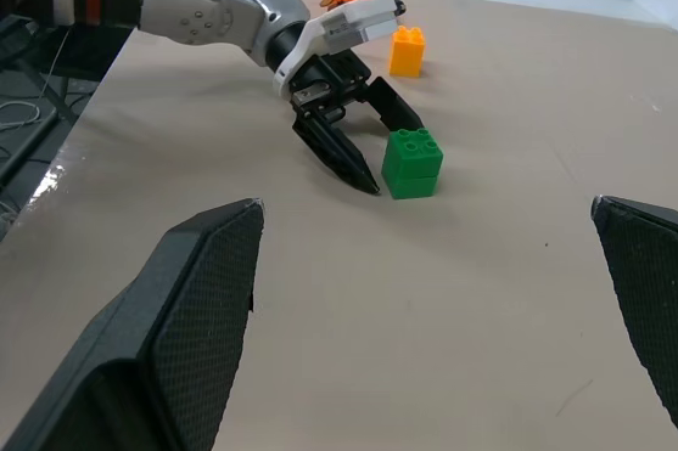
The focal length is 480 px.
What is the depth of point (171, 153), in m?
0.335
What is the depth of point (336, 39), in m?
0.329
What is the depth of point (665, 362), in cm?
7.7
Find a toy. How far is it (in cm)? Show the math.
Position in the image: (407, 55)
Endpoints: (403, 76), (411, 29)
Span in the image = sqrt((411 - 403)**2 + (76 - 29)**2) = 48 px
Actual span ~ 4.7 cm
Distance from the camera = focal length * actual span / span in the image = 480 * 4.7 / 48 = 47.0 cm
